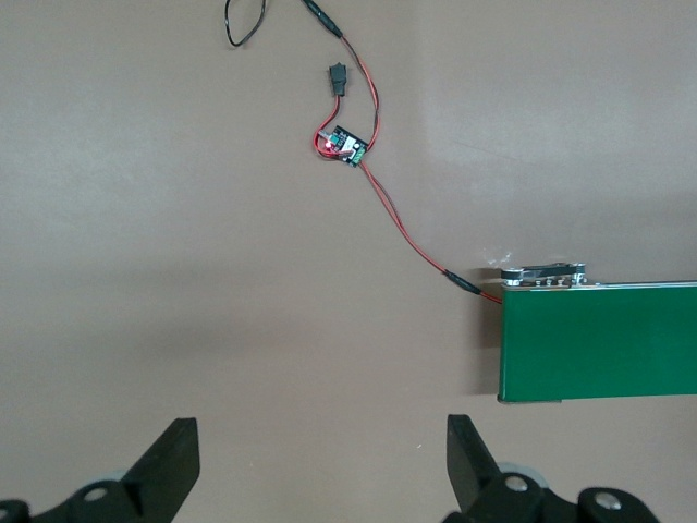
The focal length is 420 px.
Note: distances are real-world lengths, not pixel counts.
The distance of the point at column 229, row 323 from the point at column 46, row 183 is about 30 centimetres.
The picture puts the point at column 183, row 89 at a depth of 54 centimetres.
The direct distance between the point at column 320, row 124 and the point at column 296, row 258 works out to 18 centimetres.
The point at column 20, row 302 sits 58 centimetres from the camera.
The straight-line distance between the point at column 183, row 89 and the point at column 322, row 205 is 23 centimetres.
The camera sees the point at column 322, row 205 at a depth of 57 centimetres.
